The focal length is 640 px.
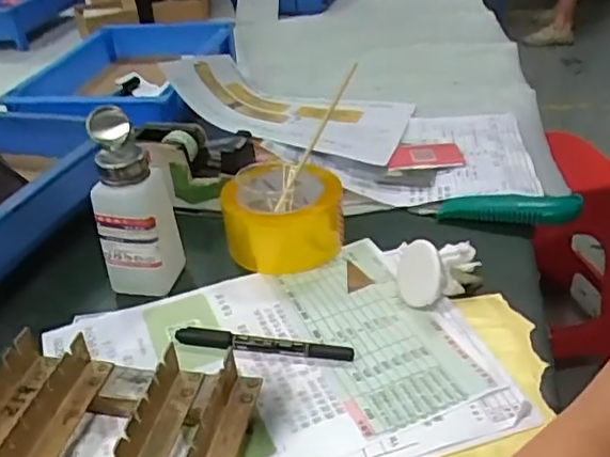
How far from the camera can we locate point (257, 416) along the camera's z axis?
423 mm

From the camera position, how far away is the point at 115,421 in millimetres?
433

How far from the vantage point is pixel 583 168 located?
115.2cm

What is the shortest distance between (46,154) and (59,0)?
56.5cm

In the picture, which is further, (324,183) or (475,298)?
(324,183)

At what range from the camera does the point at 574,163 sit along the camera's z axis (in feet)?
3.742

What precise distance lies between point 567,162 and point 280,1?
0.580 metres

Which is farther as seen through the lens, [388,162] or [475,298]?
[388,162]

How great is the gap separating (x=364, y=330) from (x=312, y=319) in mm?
43

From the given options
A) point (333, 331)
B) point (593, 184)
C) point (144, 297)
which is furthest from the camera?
point (593, 184)

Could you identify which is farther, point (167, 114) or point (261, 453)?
point (167, 114)

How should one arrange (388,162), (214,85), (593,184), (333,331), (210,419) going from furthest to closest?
(593,184), (214,85), (388,162), (333,331), (210,419)

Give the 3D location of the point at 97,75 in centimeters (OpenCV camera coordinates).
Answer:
(-29.2, -21.6, 89.4)

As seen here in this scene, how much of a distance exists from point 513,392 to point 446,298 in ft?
0.328

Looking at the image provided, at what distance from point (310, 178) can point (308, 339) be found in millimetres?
157

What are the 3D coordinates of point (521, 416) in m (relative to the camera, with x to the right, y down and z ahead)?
(0.140, 0.122, 0.411)

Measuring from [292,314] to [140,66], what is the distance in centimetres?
53.5

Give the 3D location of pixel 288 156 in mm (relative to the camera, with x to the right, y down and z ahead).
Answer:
(-17, -74, 655)

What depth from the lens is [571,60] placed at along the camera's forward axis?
2.632 m

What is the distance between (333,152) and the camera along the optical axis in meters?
0.686

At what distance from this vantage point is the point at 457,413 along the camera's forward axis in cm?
41.6

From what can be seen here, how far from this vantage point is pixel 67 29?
1.137 m

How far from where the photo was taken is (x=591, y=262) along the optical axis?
1536 millimetres
